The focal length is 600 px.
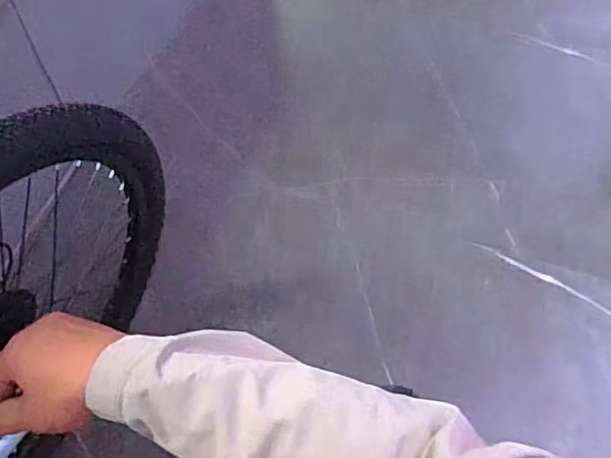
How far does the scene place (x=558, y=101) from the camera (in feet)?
4.119

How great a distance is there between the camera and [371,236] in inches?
43.62

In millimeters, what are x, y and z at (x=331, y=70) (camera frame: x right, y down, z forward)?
(59, -365, 1348)

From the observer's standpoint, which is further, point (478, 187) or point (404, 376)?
point (478, 187)

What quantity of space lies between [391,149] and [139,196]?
57.0 centimetres

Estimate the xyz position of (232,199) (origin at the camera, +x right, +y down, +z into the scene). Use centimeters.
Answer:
(-14.1, -5.8, 113.8)

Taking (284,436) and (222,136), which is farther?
(222,136)

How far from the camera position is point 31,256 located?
65.3 centimetres

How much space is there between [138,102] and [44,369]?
3.045 feet

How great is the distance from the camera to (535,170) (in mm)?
1180

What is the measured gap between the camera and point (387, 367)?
0.986 metres

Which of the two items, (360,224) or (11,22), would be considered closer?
(11,22)

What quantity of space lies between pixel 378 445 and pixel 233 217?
789mm

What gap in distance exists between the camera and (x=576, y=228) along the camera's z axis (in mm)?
1132

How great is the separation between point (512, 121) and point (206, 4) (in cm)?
78.5

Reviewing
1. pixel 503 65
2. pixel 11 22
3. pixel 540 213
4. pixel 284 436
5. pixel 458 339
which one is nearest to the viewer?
pixel 284 436

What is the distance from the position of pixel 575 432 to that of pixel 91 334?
2.494ft

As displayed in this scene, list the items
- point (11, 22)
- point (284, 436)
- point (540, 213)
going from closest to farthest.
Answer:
point (284, 436)
point (11, 22)
point (540, 213)

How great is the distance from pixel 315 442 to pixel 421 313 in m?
0.698

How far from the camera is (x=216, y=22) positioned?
1.422 meters

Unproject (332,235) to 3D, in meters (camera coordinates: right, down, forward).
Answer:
(0.047, 0.009, 1.096)

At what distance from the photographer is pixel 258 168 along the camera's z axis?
1175 millimetres

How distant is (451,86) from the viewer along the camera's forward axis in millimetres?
1301
